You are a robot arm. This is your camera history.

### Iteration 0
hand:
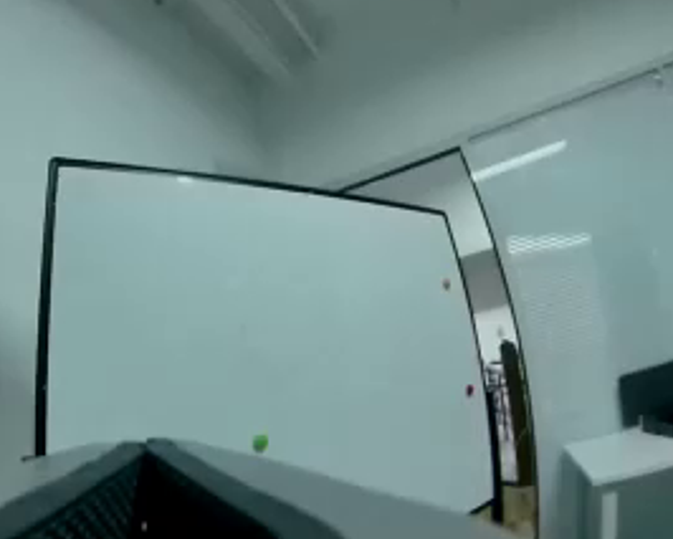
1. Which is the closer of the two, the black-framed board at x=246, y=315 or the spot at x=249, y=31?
black-framed board at x=246, y=315
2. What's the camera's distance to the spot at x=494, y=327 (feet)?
7.1
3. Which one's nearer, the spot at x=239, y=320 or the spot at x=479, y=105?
spot at x=239, y=320
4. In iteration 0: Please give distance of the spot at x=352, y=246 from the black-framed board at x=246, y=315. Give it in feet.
1.2

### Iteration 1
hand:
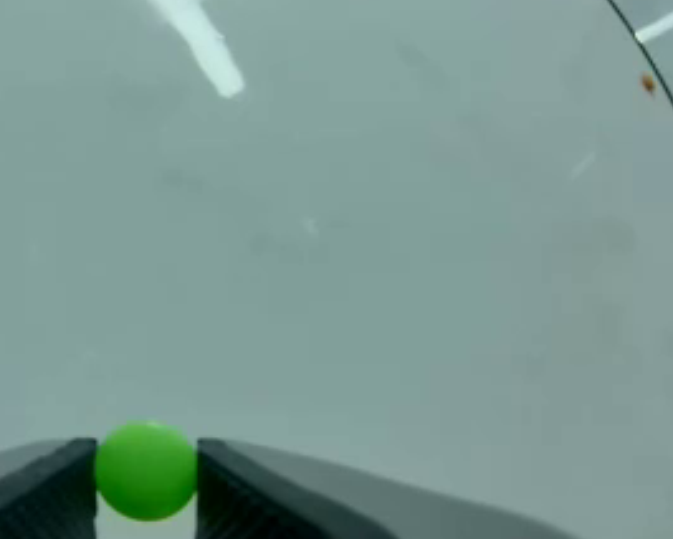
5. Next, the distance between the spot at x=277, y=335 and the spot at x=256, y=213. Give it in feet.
0.2
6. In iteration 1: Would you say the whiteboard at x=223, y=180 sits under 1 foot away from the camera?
yes
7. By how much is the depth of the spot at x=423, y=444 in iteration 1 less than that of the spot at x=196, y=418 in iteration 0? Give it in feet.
1.4
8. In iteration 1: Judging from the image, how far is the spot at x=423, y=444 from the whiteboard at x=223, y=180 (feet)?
0.6
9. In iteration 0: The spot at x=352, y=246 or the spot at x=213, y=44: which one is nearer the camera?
spot at x=352, y=246
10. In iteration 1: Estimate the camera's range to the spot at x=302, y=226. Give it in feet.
0.7
